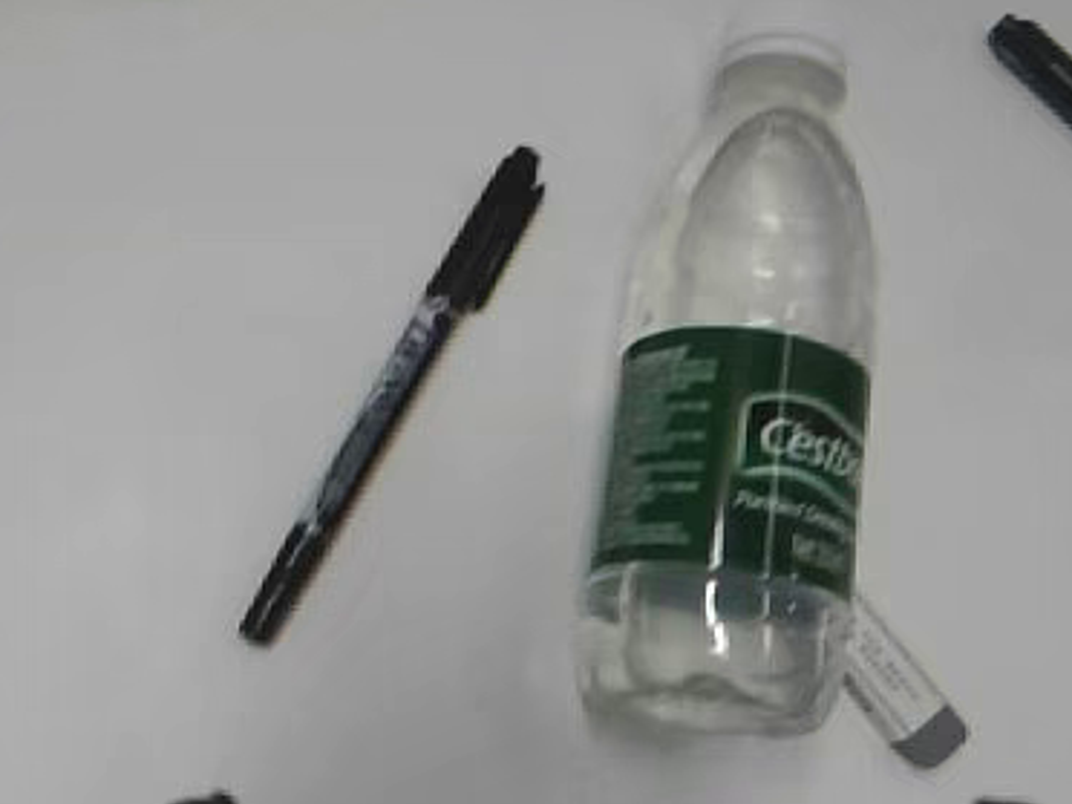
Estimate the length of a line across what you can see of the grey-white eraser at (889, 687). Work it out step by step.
Real span ≈ 1.7 cm
Opposite edges: (863, 709), (917, 666)
Span in the image = sqrt((917 - 863)^2 + (709 - 666)^2) = 69 px
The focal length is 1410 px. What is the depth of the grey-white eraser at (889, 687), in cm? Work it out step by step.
Distance from the camera = focal length * real span / span in the image = 1410 * 1.7 / 69 = 34.7 cm
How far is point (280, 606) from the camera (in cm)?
32.7
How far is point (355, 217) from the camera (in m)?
0.36
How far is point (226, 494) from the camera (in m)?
0.34
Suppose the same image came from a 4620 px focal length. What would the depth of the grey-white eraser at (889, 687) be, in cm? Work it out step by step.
Distance from the camera = focal length * real span / span in the image = 4620 * 1.7 / 69 = 113.8 cm
